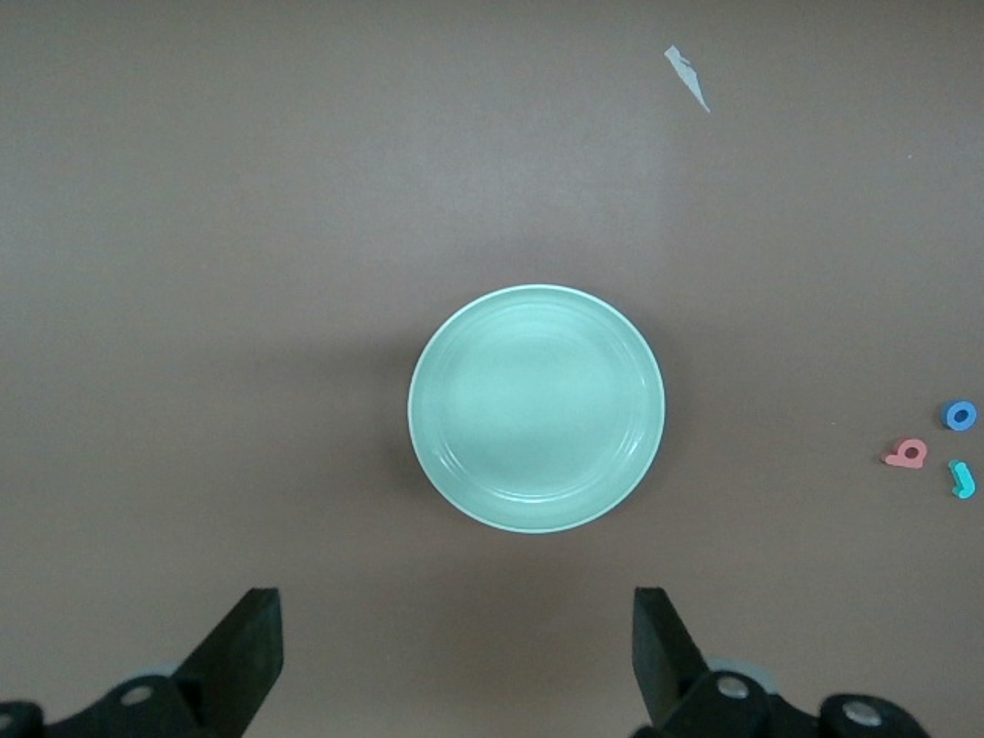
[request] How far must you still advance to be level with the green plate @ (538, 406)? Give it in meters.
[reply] 0.316 meters
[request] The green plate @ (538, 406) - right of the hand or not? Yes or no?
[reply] yes
